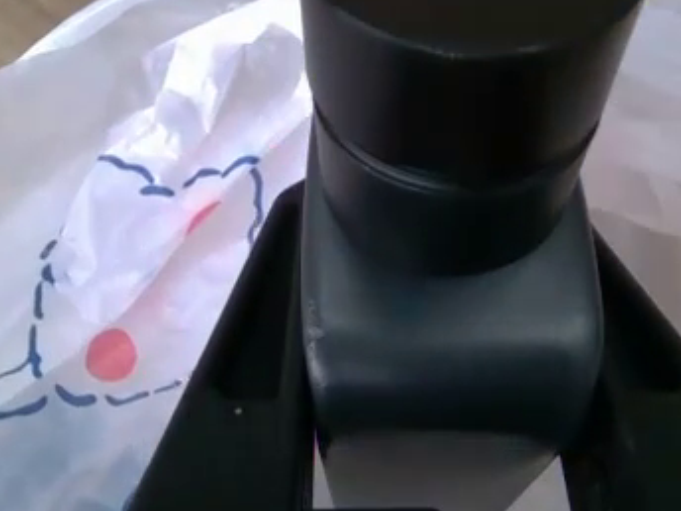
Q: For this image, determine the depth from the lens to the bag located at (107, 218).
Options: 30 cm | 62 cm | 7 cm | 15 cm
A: 15 cm
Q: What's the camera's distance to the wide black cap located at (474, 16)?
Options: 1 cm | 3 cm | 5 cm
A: 5 cm
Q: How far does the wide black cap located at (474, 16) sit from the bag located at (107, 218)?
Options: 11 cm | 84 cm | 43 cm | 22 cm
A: 11 cm
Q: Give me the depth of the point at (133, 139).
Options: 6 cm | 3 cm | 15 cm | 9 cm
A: 15 cm
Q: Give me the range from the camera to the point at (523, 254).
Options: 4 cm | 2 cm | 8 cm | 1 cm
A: 8 cm
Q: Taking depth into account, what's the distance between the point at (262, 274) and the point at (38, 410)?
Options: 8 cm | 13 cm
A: 8 cm
